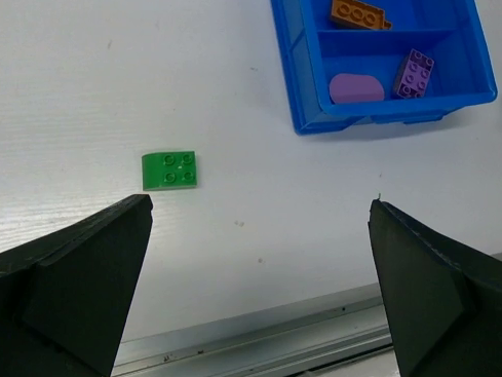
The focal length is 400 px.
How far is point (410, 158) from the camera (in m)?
0.457
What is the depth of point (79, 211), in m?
0.350
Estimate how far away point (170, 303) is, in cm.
35.6
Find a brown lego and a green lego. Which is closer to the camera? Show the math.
Brown lego: at (350, 13), depth ≈ 44.2 cm
Green lego: at (167, 168), depth ≈ 36.1 cm
Comparison: 36.1 < 44.2
Closer to the camera: green lego
